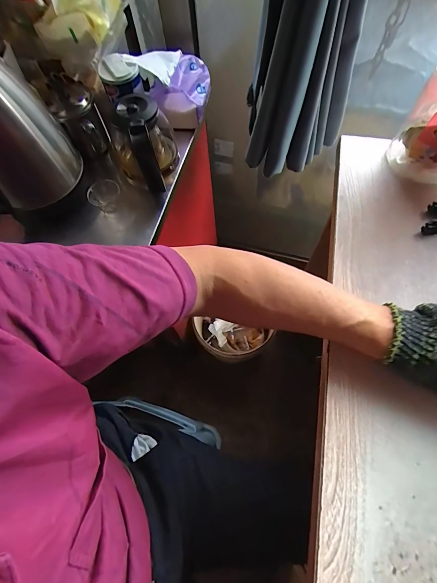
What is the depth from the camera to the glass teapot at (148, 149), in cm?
51.2
